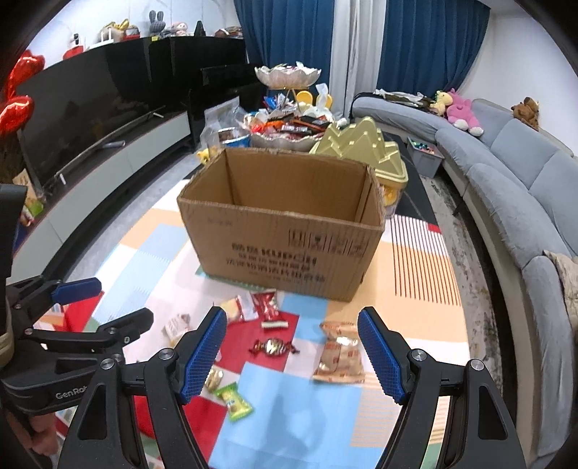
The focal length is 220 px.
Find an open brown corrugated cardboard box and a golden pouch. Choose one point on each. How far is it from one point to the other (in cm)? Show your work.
Open brown corrugated cardboard box: pixel (285, 249), depth ~ 25.0 cm
Golden pouch: pixel (340, 357), depth ~ 22.6 cm
Gap in the image plane ~ 13.7 cm
Depth gap = 25.0 - 22.6 = 2.4 cm
Total distance = sqrt(gap in the image plane**2 + depth gap**2) = sqrt(13.7**2 + 2.4**2) = 13.9 cm
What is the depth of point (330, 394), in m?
0.23
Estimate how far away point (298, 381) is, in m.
0.24
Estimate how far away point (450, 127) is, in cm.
133.8
